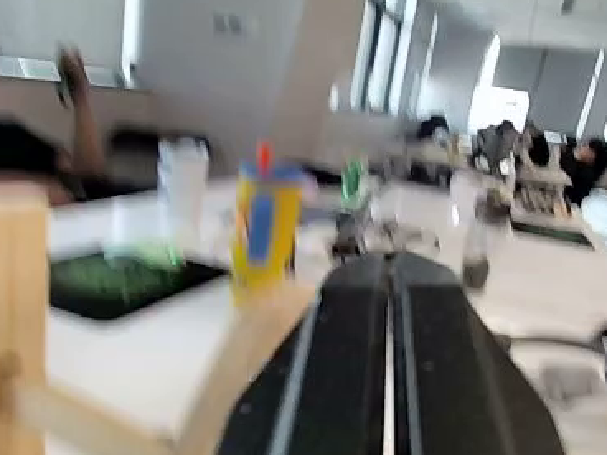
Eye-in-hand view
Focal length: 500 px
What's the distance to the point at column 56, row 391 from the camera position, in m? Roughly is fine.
Around 0.24 m.
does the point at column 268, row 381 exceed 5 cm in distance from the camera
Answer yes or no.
Yes.
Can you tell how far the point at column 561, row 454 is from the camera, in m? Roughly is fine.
Around 0.06 m.
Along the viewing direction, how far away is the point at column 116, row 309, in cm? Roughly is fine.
Around 68 cm.
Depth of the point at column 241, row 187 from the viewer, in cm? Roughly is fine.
Around 67 cm.
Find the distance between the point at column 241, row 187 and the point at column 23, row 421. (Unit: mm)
Around 449 mm.
